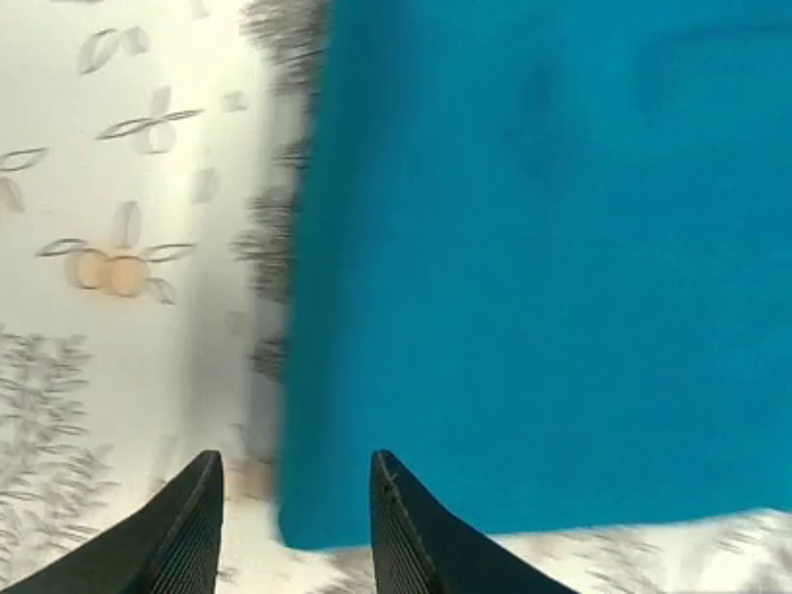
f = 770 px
In which direction and by how much should the end effector translate sideways to align with the teal cloth near (608, 255), in millimeters?
Answer:
78 millimetres to the right
Does the TCP fall short of the teal cloth near (608, 255) after 50 millimetres along its heading?
Answer:
yes
